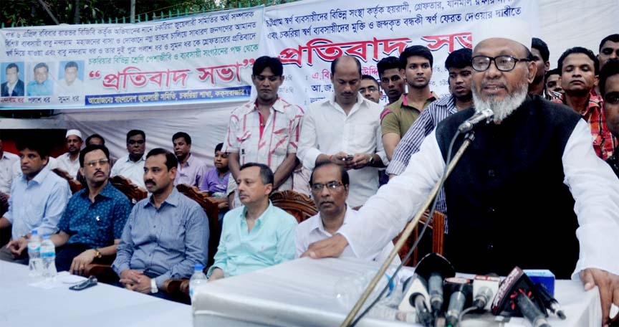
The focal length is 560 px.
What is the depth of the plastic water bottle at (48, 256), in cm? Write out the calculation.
Edge pixels: (46, 235), (49, 277)
Physical size across the view ≈ 23.1 cm
Size in the image = √((49 - 46)² + (277 - 235)²) = 42 px
Distance = focal length × physical size / size in the image = 560 × 23.1 / 42 = 308.0 cm
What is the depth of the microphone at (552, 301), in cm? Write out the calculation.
Edge pixels: (538, 283), (560, 319)
Physical size across the view ≈ 8.0 cm
Size in the image = √((560 - 538)² + (319 - 283)²) = 42 px
Distance = focal length × physical size / size in the image = 560 × 8.0 / 42 = 106.7 cm
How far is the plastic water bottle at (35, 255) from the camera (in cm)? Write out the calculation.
Edge pixels: (33, 229), (35, 276)
Physical size across the view ≈ 27.7 cm
Size in the image = √((35 - 33)² + (276 - 229)²) = 47 px
Distance = focal length × physical size / size in the image = 560 × 27.7 / 47 = 330.0 cm
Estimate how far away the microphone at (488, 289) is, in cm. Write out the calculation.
Edge pixels: (487, 275), (487, 310)
Physical size across the view ≈ 6.9 cm
Size in the image = 310 - 275 = 35 px
Distance = focal length × physical size / size in the image = 560 × 6.9 / 35 = 110.4 cm
